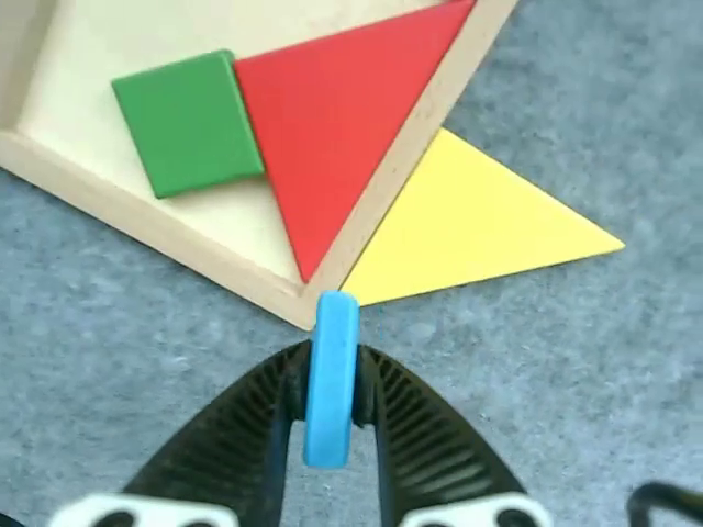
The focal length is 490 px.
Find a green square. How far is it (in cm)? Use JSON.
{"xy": [189, 122], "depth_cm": 14.1}
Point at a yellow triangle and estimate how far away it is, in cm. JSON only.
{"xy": [461, 220], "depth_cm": 15.1}
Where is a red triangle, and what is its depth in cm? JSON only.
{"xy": [331, 132], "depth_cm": 14.3}
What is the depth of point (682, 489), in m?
0.189
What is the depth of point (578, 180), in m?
0.154
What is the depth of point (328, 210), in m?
0.150
